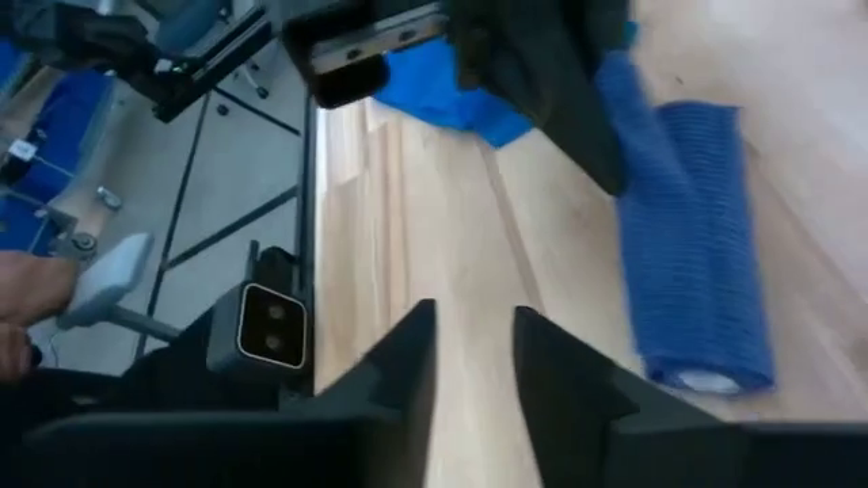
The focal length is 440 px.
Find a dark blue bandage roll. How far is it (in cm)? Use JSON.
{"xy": [697, 317], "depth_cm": 12.4}
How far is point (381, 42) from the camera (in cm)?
15.8
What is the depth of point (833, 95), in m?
0.173
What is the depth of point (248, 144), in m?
2.363
